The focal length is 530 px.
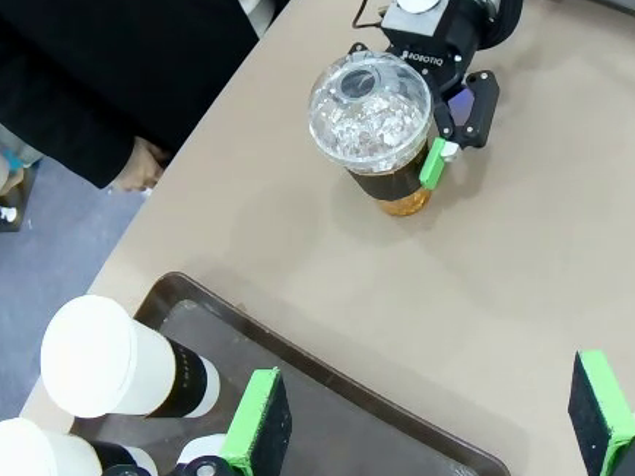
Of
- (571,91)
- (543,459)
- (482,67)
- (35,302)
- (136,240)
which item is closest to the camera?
(543,459)

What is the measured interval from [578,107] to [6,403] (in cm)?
200.8

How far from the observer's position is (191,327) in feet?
1.722

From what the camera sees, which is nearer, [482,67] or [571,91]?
[571,91]

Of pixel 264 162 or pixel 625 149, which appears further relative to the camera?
pixel 264 162

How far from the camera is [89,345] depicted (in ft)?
1.149

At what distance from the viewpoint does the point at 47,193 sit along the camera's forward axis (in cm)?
197.3

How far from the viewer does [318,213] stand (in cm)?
52.8

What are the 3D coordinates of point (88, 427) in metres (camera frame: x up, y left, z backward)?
(-0.203, 0.247, -0.507)

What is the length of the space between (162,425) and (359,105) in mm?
364

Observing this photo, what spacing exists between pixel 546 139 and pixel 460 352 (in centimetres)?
22.4

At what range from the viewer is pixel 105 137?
24.63 inches

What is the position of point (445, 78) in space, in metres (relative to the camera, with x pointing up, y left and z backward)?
(0.131, -0.105, -0.412)

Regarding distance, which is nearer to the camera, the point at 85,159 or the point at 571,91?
the point at 571,91

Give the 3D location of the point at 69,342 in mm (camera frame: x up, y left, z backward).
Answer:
(-78, 183, -356)

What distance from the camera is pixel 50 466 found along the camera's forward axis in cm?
33.3

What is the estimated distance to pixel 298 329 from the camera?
1.618 feet

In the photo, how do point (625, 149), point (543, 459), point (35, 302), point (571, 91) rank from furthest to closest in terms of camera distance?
point (35, 302)
point (571, 91)
point (625, 149)
point (543, 459)

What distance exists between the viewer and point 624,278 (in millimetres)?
413

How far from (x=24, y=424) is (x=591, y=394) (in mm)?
397

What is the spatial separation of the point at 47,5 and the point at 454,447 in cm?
58.5

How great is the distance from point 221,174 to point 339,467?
1.096 feet

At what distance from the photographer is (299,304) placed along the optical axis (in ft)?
1.644
